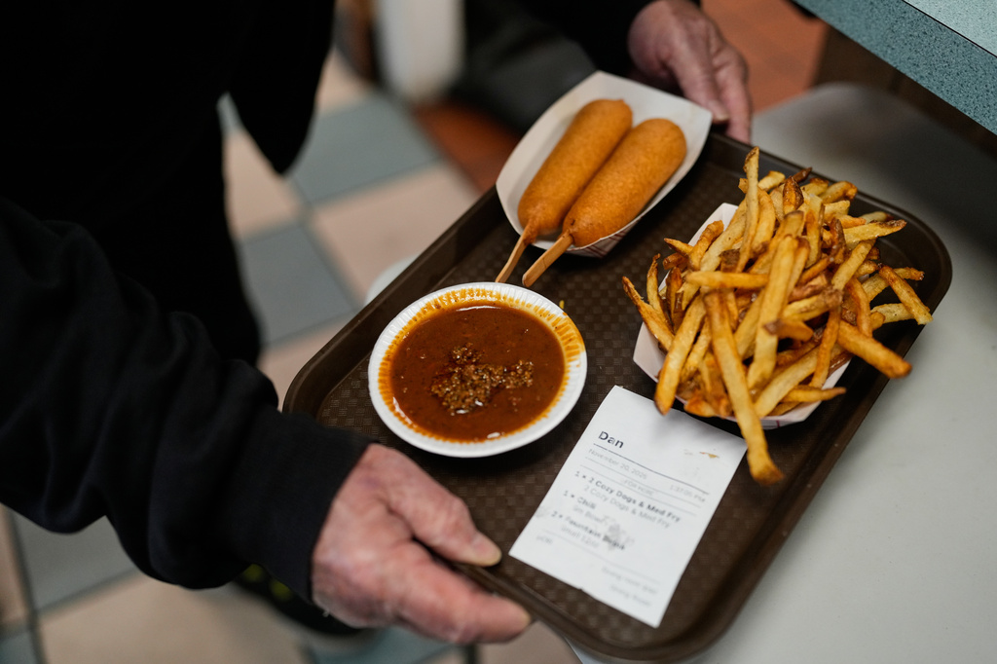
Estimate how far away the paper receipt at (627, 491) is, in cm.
50.7
